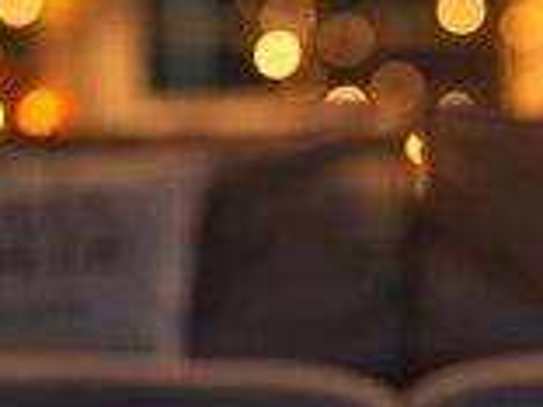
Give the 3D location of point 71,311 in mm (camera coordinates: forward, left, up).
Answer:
(3580, 281, -152)

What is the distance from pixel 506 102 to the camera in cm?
602

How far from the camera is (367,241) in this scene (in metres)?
3.74

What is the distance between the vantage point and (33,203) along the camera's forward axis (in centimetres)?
371

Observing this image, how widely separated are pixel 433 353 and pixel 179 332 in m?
0.37

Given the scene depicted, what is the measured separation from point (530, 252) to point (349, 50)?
8.37 ft

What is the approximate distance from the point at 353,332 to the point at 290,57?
2.55 m

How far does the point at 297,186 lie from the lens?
3.79 meters

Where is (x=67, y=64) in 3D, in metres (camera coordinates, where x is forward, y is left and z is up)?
(6.02, 0.48, 0.33)

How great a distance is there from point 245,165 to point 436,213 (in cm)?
30

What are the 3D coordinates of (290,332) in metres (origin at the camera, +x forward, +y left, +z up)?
(3.66, -0.03, -0.19)

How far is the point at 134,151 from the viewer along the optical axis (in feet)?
12.7

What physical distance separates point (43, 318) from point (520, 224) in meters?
0.70

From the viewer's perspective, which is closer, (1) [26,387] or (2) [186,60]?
(1) [26,387]

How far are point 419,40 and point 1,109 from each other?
40.9 inches

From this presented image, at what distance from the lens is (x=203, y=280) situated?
3.74 metres

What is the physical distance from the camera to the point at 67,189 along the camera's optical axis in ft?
12.2

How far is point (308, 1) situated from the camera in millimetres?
6181

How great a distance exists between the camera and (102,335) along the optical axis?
3552 mm
